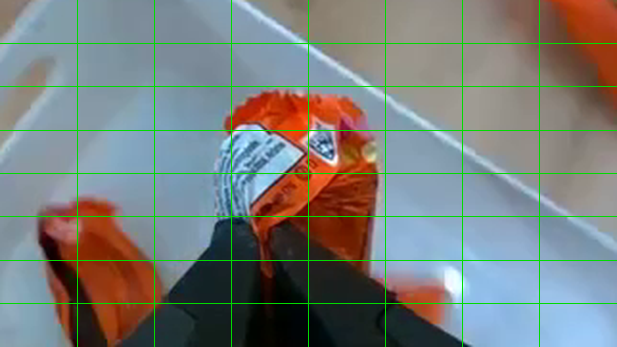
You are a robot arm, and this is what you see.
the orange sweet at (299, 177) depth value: 4.2 in
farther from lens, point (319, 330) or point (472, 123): point (472, 123)
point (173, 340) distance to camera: 2.5 in
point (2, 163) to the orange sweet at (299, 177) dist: 4.8 in
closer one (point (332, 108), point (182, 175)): point (332, 108)
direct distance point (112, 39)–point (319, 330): 5.9 in
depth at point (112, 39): 7.6 in
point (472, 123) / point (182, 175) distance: 4.3 in
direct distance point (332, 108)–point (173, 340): 2.4 in
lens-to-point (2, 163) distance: 7.3 in
